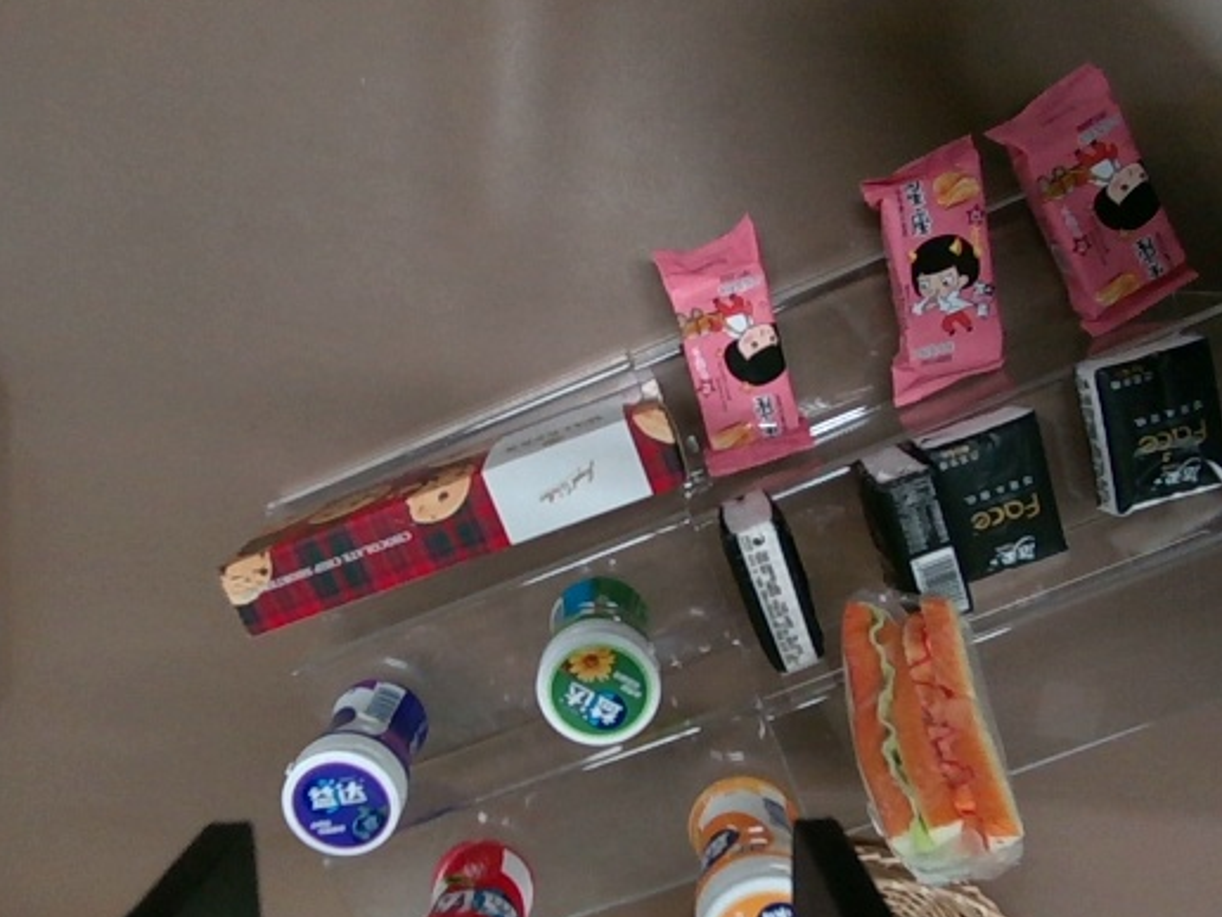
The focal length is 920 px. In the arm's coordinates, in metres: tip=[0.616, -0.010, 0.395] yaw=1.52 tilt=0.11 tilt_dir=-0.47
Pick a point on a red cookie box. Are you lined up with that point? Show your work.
Red cookie box: pixel (605, 456)
Going straight down, the gripper lands at: (599, 489)
Offset right in the image: about 0.003 m
Offset up in the image: about 0.016 m
Image right, in the arm's axes = (cos(yaw), sin(yaw)) = (cos(1.52), sin(1.52)) = (0.051, 0.999)
Image up, in the arm's axes = (-sin(yaw), cos(yaw)) = (-0.999, 0.051)
Move = offset right * image right + offset up * image up = 0.003 * (0.051, 0.999) + 0.016 * (-0.999, 0.051) = (-0.016, 0.004) m
Goal = tip + move = (0.616, -0.010) + (-0.016, 0.004) = (0.600, -0.006) m
Length of the move = sqrt((-0.016)^2 + 0.004^2) = 0.016 m
Lined up (within 0.02 m)? 0.016 < 0.02, so yes
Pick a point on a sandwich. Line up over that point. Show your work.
Sandwich: pixel (924, 745)
Going straight down, the gripper lands at: (599, 489)
Offset right in the image: about 0.125 m
Offset up in the image: about -0.077 m
Image right, in the arm's axes = (cos(yaw), sin(yaw)) = (cos(1.52), sin(1.52)) = (0.051, 0.999)
Image up, in the arm's axes = (-sin(yaw), cos(yaw)) = (-0.999, 0.051)
Move = offset right * image right + offset up * image up = 0.125 * (0.051, 0.999) + (-0.077) * (-0.999, 0.051) = (0.083, 0.121) m
Goal = tip + move = (0.616, -0.010) + (0.083, 0.121) = (0.699, 0.111) m
Length of the move = sqrt(0.083^2 + 0.121^2) = 0.147 m
Lined up before the move (within 0.02 m)? 0.147 >= 0.02, so no
